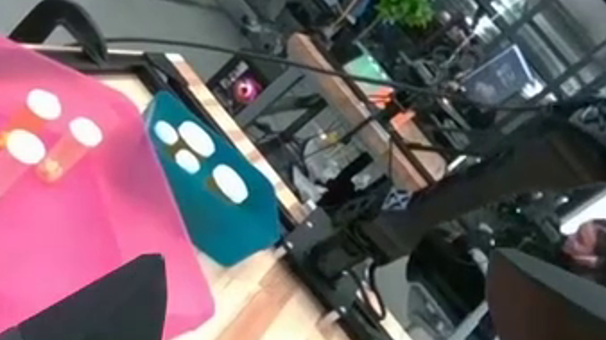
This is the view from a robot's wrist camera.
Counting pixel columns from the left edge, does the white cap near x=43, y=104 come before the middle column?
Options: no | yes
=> yes
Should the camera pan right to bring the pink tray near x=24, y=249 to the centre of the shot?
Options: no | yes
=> no
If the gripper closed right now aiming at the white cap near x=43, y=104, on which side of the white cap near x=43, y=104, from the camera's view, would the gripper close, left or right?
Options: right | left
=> right
